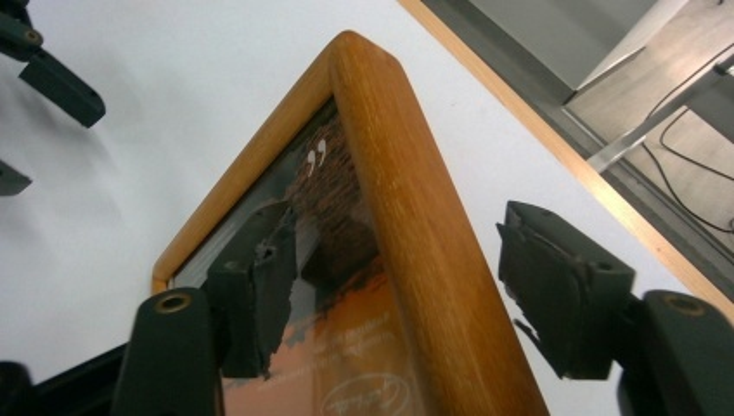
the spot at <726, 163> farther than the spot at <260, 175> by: 1.61 m.
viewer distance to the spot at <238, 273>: 0.07 m.
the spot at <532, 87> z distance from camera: 1.58 m.
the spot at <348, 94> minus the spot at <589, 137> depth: -1.42 m.
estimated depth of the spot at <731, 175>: 1.71 m.
